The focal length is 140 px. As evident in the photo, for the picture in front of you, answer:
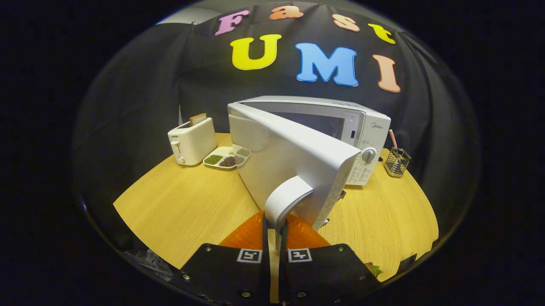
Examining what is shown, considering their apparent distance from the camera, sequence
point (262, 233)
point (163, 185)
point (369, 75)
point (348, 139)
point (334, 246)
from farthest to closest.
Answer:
point (369, 75), point (163, 185), point (348, 139), point (262, 233), point (334, 246)

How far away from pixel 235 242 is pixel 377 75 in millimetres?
920

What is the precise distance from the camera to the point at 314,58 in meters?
0.527

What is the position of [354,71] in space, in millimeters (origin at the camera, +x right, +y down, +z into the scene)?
(412, -531, 512)

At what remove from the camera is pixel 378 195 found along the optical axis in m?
0.324

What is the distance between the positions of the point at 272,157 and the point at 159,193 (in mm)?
439

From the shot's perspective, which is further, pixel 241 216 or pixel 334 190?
pixel 241 216

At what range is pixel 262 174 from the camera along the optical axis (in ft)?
0.688

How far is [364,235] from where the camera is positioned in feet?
0.703

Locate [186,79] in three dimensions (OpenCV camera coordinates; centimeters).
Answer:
(-61.6, -62.4, 65.1)

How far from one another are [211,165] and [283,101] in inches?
14.03

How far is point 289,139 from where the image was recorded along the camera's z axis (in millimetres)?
125

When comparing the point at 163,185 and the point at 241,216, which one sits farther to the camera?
the point at 163,185

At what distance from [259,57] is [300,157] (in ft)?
2.604

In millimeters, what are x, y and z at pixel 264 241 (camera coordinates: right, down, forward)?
(-9, 70, 85)

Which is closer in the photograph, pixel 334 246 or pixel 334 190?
pixel 334 246

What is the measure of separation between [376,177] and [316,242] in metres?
0.462

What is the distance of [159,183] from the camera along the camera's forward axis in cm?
37.3

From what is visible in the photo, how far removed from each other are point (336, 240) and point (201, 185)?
409 millimetres

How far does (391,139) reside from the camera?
1.966ft

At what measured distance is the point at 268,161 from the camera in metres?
0.177

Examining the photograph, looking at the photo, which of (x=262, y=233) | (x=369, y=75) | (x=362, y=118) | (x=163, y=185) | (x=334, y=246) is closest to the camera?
(x=334, y=246)

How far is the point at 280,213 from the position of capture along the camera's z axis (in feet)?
0.350
